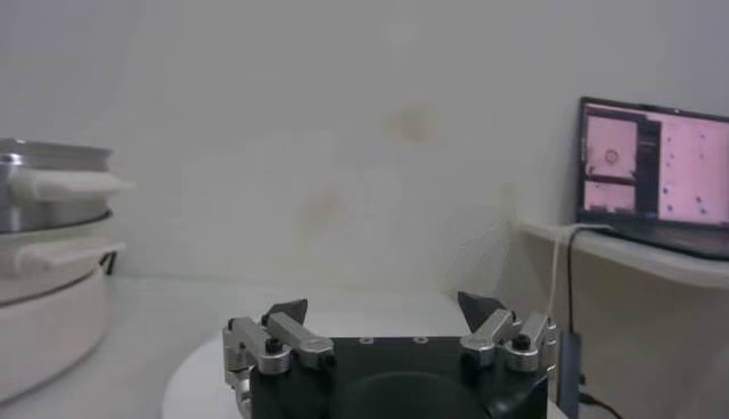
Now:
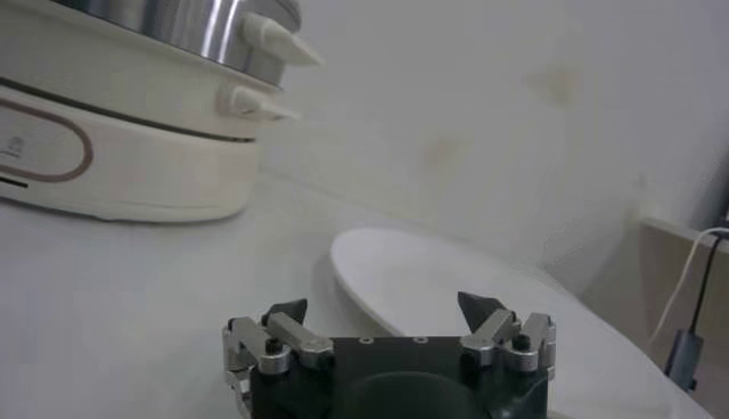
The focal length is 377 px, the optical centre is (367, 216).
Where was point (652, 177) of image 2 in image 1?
[516, 186]
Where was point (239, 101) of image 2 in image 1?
[26, 264]
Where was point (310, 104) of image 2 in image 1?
[177, 198]
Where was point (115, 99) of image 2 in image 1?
out of view
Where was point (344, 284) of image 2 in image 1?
out of view
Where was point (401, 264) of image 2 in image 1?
hidden
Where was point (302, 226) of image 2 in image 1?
[170, 341]
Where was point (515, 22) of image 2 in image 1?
[354, 78]
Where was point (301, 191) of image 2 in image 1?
[185, 289]
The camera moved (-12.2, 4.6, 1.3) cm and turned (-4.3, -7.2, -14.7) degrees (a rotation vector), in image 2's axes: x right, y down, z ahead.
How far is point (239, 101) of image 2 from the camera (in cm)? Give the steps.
In image 1: (26, 264)
Lens distortion: small
Without the rotation = (26, 264) rotated by (4.3, 7.2, 14.7) degrees = (105, 159)
Parallax in x = 105 - 239 = -134 px
Pixels from centre = 105 - 367 = -262 px
Depth = (focal length × move right - pixels from centre × move ahead) / parallax = (377 × (-12.2) - (-262) × 1.3) / (-134) = (-4599.4 - (-340.6)) / (-134) = -4258.8 / (-134) = 31.8 cm
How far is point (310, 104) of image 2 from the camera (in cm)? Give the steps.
In image 1: (177, 198)
Lens distortion: small
Without the rotation = (177, 198) rotated by (4.3, 7.2, 14.7) degrees = (245, 131)
Parallax in x = 245 - 310 = -65 px
Pixels from centre = 245 - 367 = -122 px
Depth = (focal length × move right - pixels from centre × move ahead) / parallax = (377 × (-12.2) - (-122) × 1.3) / (-65) = (-4599.4 - (-158.6)) / (-65) = -4440.8 / (-65) = 68.3 cm
